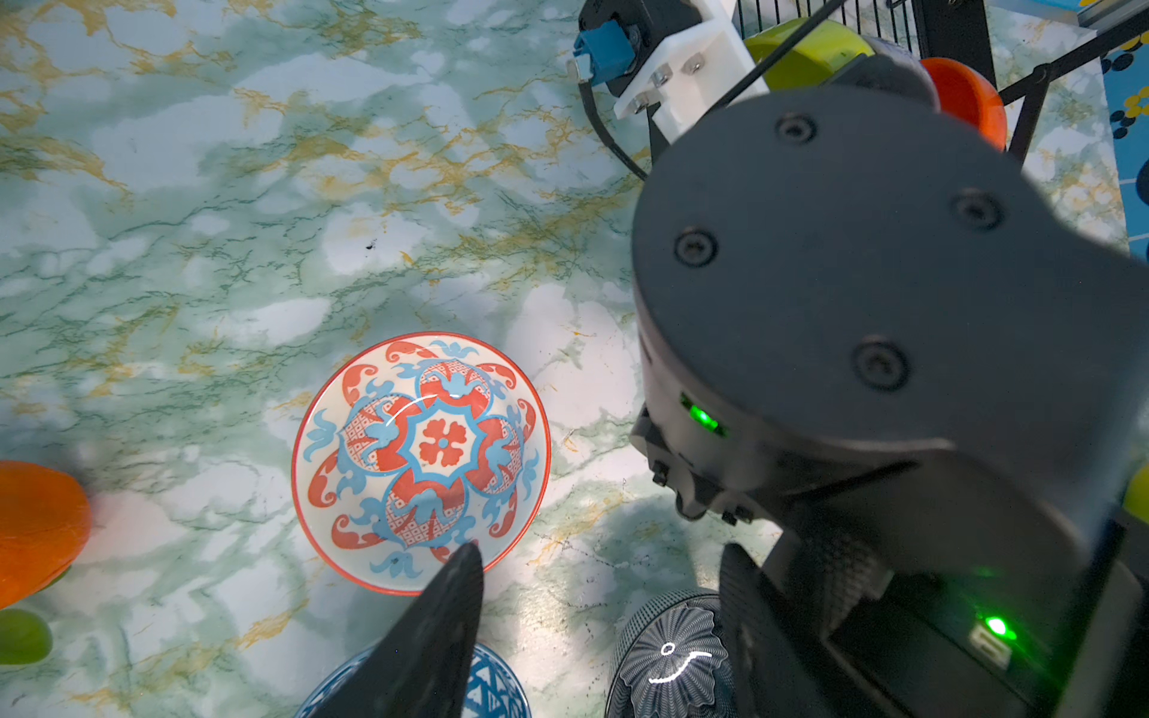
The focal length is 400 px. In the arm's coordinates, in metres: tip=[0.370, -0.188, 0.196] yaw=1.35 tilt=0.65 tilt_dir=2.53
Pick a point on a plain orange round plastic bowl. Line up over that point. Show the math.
Plain orange round plastic bowl: pixel (971, 100)
Spot straight below the gripper: (522, 463)
Offset right in the image ≈ 0.261 m
Offset up in the image ≈ 0.206 m
Image right, in the arm's axes = (cos(yaw), sin(yaw)) = (cos(1.35), sin(1.35)) = (0.219, 0.976)
Image up, in the arm's axes = (-sin(yaw), cos(yaw)) = (-0.976, 0.219)
Move = offset right × image right + offset up × image up = 0.261 × (0.219, 0.976) + 0.206 × (-0.976, 0.219) = (-0.144, 0.300) m
Goal = tip + move = (0.370, -0.188) + (-0.144, 0.300) = (0.226, 0.112) m
Length of the move = √((-0.144)² + 0.300²) = 0.333 m
Already lined up (within 0.02 m)? 0.333 ≥ 0.02, so no
